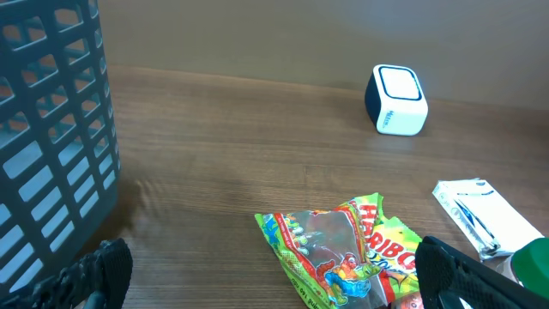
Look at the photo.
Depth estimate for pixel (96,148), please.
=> About 27.0 centimeters.
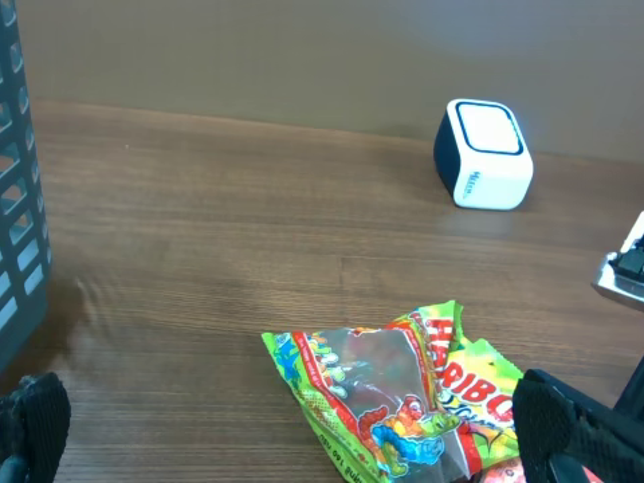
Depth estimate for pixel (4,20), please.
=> About 20.1 centimeters.
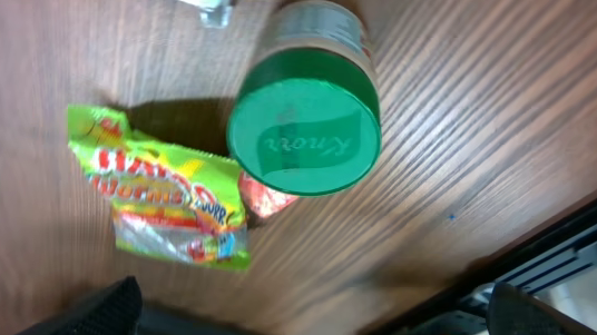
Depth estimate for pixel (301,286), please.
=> About 41.7 centimeters.
